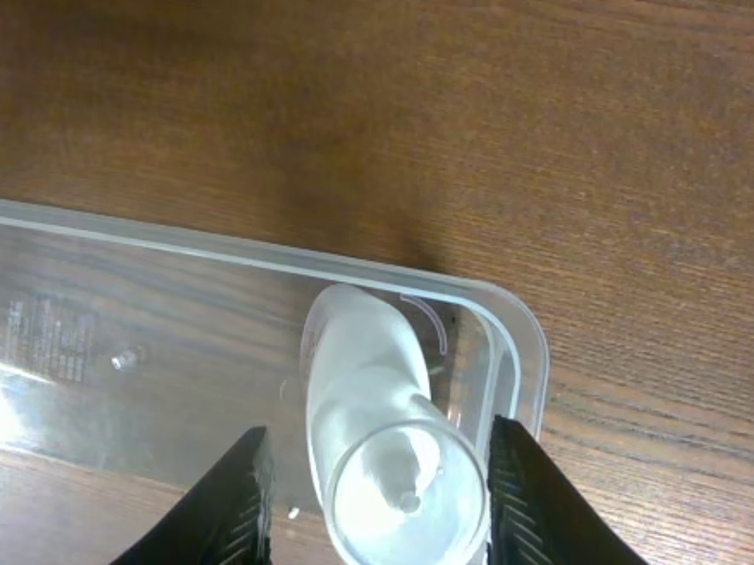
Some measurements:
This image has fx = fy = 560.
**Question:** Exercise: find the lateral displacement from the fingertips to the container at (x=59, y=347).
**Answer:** 141 millimetres to the left.

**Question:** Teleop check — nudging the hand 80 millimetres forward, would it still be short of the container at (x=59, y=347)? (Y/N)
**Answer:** Y.

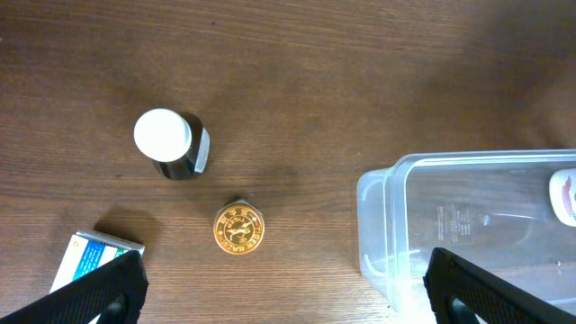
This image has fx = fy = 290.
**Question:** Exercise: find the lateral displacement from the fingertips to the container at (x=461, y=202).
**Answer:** 191 millimetres to the right.

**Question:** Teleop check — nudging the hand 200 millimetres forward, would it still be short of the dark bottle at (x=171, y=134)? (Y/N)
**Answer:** N.

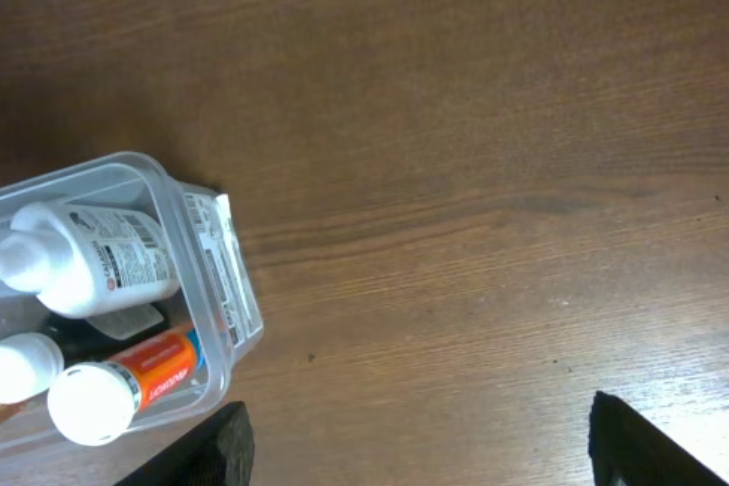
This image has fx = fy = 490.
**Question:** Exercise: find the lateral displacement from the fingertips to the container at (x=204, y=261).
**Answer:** 104 millimetres to the left.

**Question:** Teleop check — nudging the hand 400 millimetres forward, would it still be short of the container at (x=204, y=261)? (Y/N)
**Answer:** N.

